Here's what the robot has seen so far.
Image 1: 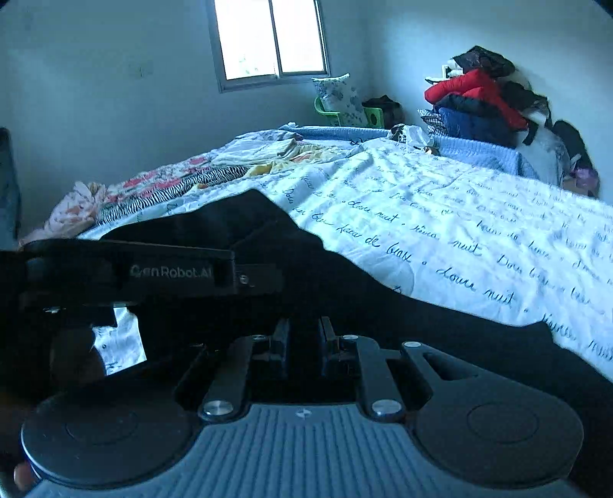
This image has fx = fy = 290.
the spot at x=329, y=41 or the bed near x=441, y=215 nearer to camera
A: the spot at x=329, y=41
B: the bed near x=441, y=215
B: the bed near x=441, y=215
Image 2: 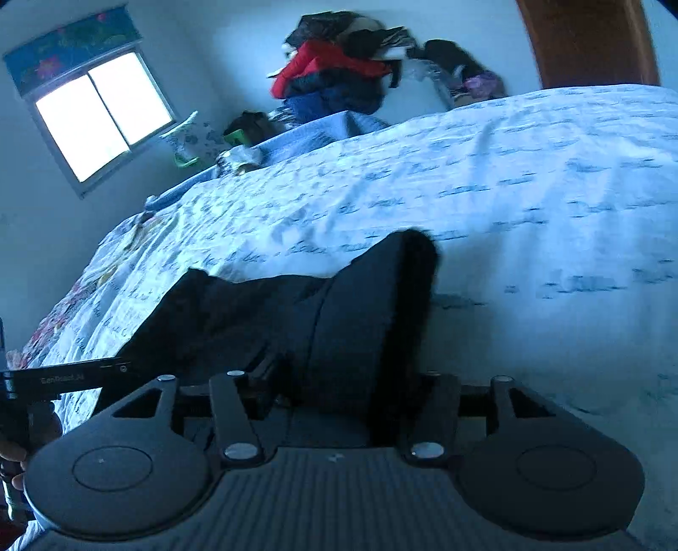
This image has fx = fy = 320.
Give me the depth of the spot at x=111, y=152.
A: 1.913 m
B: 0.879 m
A: 1.913 m
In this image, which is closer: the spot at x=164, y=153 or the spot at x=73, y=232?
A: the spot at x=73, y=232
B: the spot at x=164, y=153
A: the spot at x=73, y=232
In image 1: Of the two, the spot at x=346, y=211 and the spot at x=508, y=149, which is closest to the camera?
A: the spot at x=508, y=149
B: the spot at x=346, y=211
B: the spot at x=346, y=211
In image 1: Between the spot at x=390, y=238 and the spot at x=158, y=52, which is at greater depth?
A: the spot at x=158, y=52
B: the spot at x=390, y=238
A: the spot at x=158, y=52
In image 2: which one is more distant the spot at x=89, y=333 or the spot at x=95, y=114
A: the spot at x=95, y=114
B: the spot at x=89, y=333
A: the spot at x=95, y=114
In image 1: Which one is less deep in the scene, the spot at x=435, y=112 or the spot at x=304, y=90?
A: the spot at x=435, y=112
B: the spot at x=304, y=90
A: the spot at x=435, y=112
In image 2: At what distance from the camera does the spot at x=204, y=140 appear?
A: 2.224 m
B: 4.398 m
A: 2.224 m
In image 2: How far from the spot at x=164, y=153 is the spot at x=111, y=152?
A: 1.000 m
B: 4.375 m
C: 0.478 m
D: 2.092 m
C: 0.478 m
